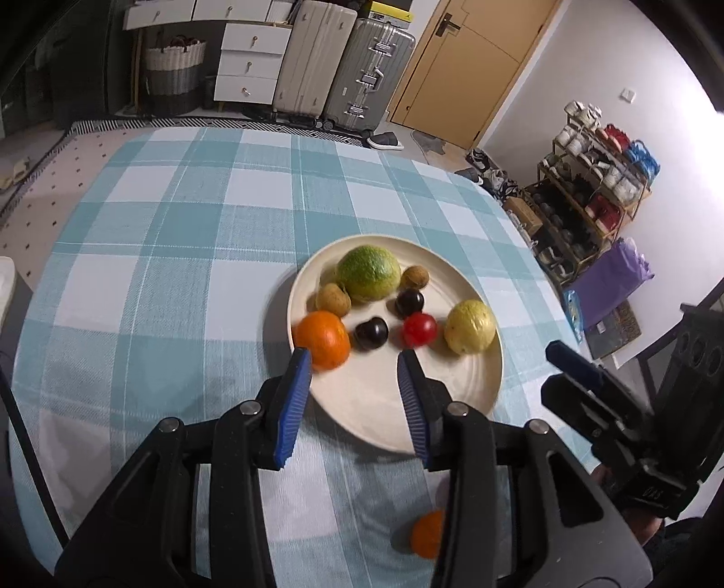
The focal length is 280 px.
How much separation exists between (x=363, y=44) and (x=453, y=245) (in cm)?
146.5

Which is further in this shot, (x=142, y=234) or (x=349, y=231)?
(x=349, y=231)

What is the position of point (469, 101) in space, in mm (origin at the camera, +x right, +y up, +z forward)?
(1143, 1823, 2179)

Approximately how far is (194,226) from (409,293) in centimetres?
23.6

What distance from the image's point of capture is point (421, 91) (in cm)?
206.0

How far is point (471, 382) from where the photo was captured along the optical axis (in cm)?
25.3

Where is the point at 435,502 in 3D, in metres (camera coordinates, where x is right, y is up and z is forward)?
(0.069, -0.187, 0.175)

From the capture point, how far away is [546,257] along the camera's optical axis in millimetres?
1567

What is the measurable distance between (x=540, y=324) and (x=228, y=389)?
1.414ft

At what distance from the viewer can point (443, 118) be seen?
2.328m

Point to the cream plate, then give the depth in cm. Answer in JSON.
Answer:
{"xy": [489, 389], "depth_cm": 23.6}

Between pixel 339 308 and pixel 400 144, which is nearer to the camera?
pixel 339 308

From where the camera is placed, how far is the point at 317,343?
0.192 m

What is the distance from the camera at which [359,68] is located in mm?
1243

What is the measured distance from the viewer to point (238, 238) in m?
0.270

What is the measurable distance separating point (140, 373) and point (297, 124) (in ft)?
5.697

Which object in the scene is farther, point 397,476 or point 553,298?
point 553,298

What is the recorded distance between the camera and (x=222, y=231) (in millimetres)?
269

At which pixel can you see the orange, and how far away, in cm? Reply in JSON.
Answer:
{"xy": [322, 338], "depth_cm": 19.3}
